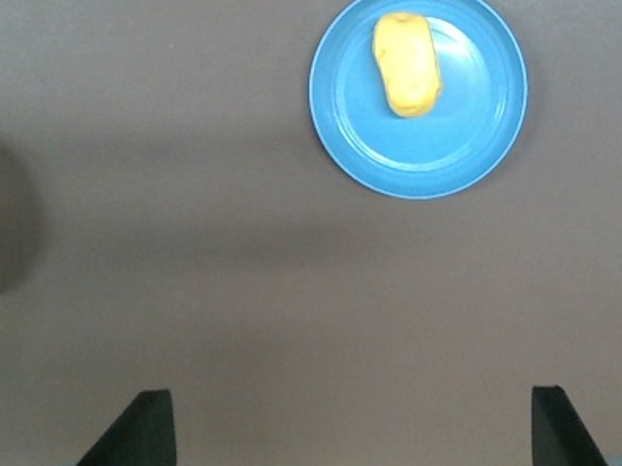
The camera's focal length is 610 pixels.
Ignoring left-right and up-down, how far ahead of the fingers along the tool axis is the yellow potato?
36.8 centimeters
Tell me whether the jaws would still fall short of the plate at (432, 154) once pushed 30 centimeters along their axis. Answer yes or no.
yes
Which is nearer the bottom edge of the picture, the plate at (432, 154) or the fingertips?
the fingertips
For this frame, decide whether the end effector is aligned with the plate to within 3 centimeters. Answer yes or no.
no
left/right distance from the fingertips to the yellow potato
right 2.1 centimeters
